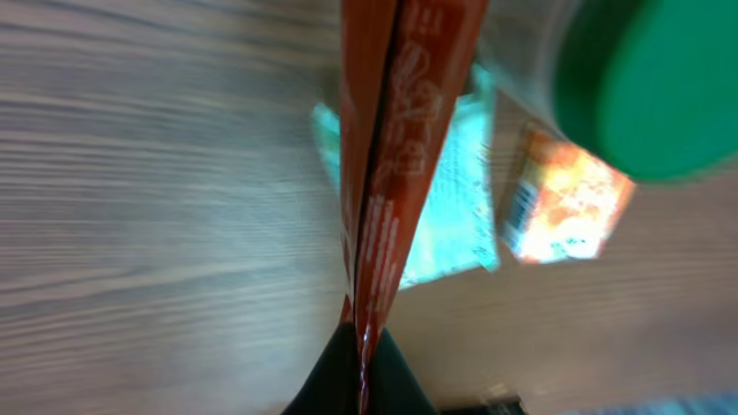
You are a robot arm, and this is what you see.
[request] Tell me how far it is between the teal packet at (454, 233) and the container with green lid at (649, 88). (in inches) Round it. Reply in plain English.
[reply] Straight-line distance, the teal packet at (454, 233) to the container with green lid at (649, 88): 4 inches.
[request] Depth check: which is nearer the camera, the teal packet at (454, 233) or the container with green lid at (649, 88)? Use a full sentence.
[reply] Between the teal packet at (454, 233) and the container with green lid at (649, 88), the one closer to the camera is the container with green lid.
